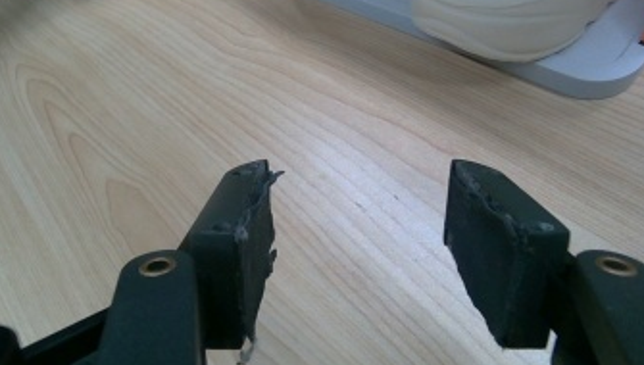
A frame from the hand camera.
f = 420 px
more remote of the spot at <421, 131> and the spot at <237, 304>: The spot at <421, 131>.
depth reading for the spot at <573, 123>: 7.4 inches.
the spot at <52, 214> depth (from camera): 9.7 inches.
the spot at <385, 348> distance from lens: 6.5 inches.
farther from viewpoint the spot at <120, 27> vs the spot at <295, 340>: The spot at <120, 27>.
